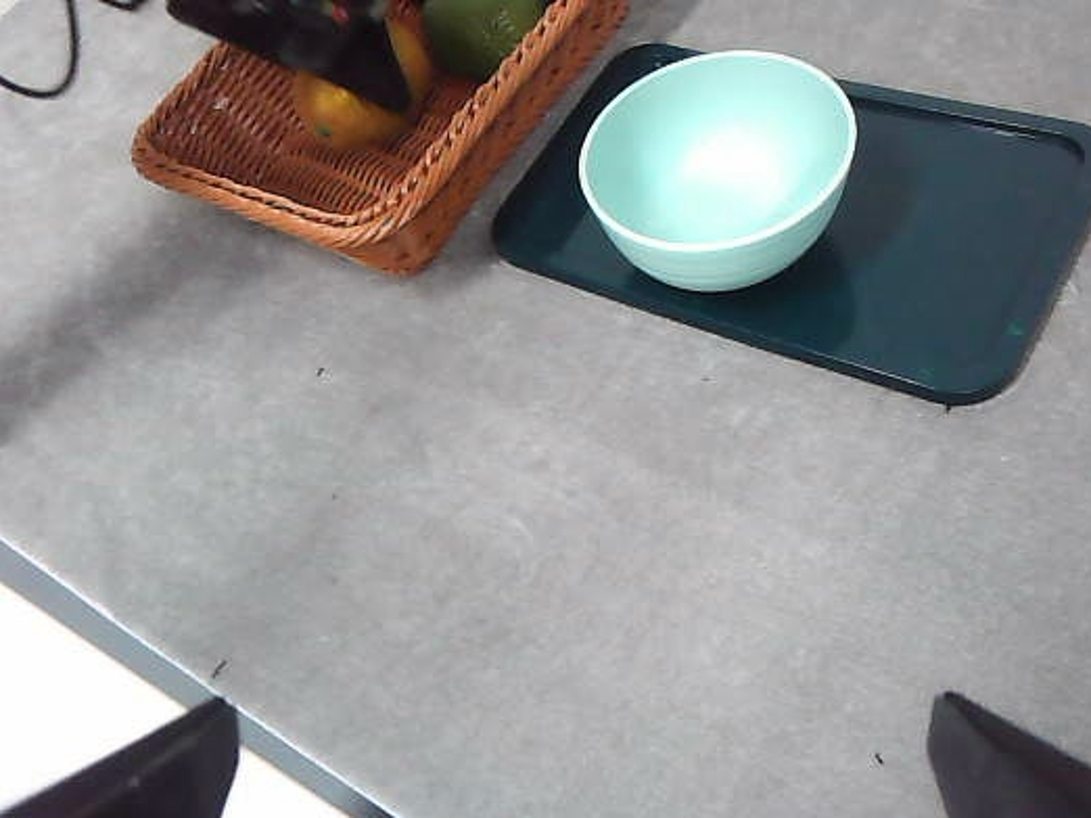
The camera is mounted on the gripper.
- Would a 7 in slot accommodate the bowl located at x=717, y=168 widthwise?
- yes
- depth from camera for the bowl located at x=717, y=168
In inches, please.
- 18.4 in
